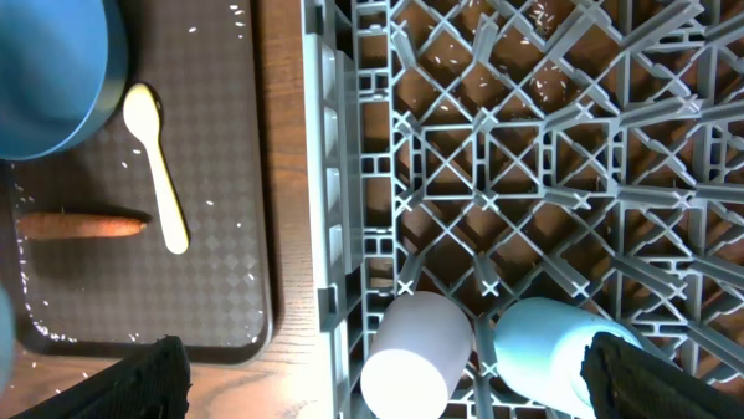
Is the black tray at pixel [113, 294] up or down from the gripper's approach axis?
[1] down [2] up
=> 1
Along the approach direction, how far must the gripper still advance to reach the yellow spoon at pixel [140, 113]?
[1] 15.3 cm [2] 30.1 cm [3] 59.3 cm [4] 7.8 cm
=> 2
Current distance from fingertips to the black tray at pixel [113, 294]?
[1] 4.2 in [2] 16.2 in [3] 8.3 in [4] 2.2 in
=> 2
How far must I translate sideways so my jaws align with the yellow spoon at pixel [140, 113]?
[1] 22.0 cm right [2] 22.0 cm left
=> 2
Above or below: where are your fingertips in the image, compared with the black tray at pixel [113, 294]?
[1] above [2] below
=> 2
